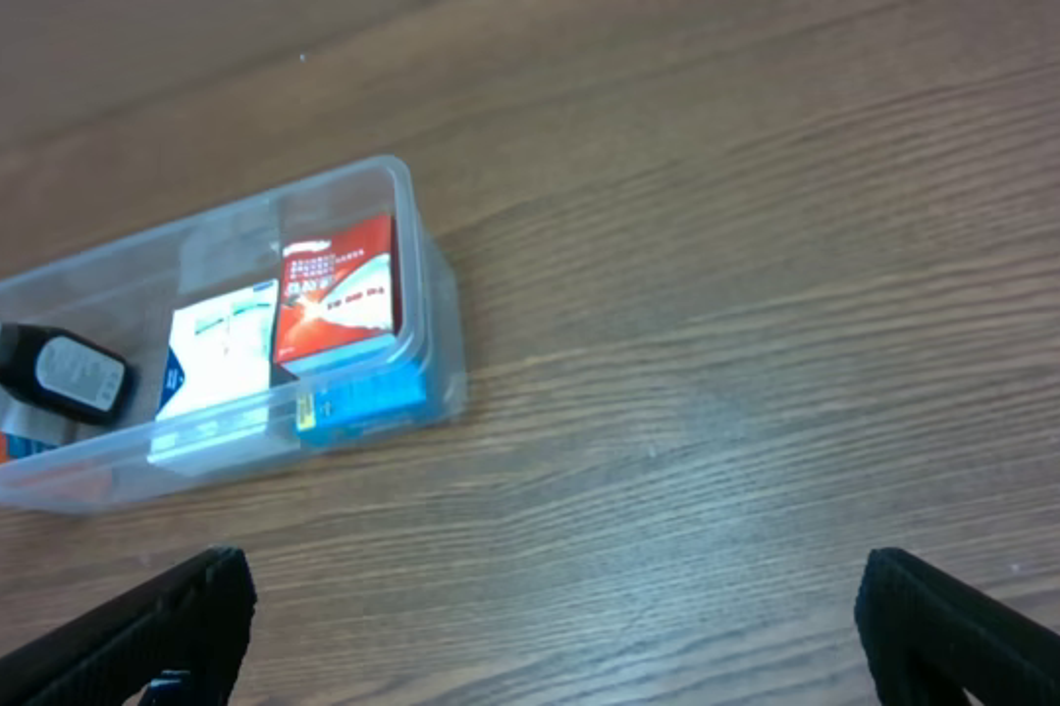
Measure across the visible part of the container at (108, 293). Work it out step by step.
True size ≈ 15.8 cm
Opposite edges: (144, 233), (215, 482)
Apparent size = √((215 - 144)² + (482 - 233)²) = 259 px
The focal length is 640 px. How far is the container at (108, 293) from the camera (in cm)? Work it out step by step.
Distance = focal length · true size / apparent size = 640 · 15.8 / 259 = 39.0 cm
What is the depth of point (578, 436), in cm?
35.8
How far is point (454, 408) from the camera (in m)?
0.379
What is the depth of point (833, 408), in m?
0.328
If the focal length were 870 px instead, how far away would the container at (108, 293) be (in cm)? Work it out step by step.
Distance = focal length · true size / apparent size = 870 · 15.8 / 259 = 53.1 cm
